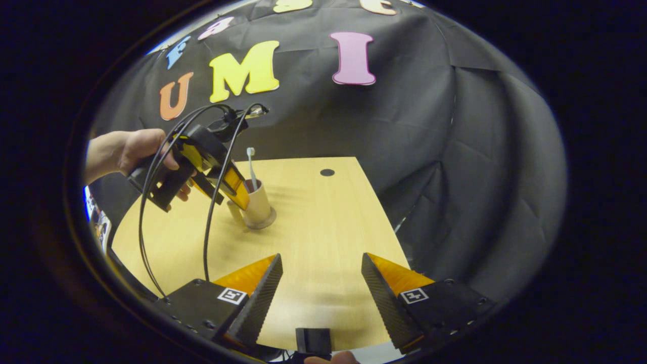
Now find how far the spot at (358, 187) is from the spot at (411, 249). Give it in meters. 0.646
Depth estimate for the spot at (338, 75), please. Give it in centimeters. 45.6
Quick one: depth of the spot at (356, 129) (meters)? 0.607
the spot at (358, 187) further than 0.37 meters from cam yes
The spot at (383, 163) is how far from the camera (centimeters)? 68.6
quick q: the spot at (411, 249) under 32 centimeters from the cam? no
